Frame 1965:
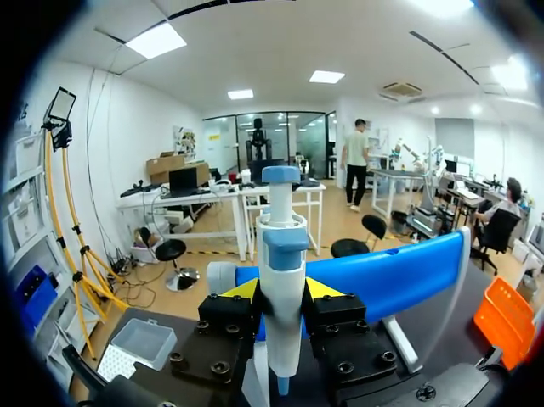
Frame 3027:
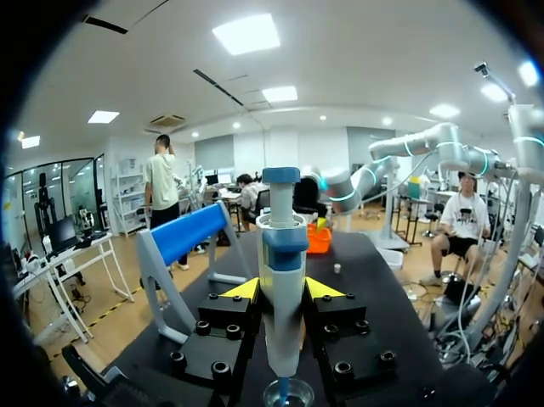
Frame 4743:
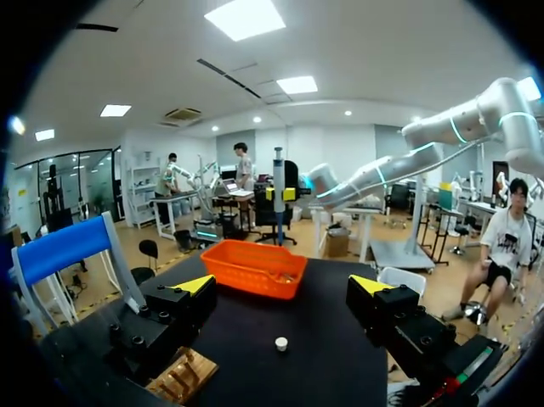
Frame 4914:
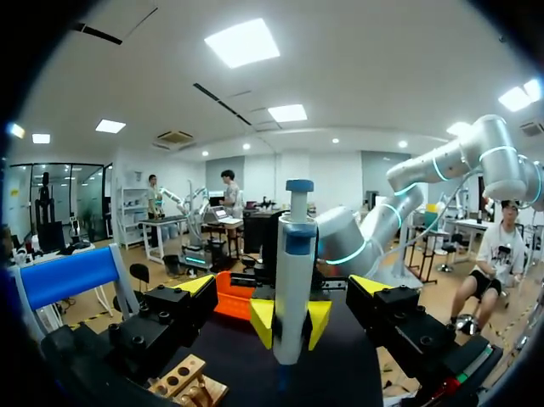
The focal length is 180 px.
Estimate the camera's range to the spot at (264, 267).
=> From the viewpoint of this photo, the spot at (264, 267) is 0.21 metres away.
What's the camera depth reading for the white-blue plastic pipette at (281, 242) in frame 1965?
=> The z-distance from the camera to the white-blue plastic pipette at (281, 242) in frame 1965 is 0.08 metres.
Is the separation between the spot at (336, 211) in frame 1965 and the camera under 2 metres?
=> No
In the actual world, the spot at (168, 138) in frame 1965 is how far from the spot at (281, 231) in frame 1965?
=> The straight-line distance between the spot at (168, 138) in frame 1965 and the spot at (281, 231) in frame 1965 is 4.02 metres.
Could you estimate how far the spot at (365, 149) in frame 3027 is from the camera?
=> The spot at (365, 149) in frame 3027 is at a depth of 5.04 metres.
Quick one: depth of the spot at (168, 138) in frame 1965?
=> The depth at the spot at (168, 138) in frame 1965 is 2.98 metres.
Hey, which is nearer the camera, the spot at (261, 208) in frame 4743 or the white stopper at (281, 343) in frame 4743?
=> Comparing the spot at (261, 208) in frame 4743 with the white stopper at (281, 343) in frame 4743, the nearer to the camera is the white stopper at (281, 343) in frame 4743.
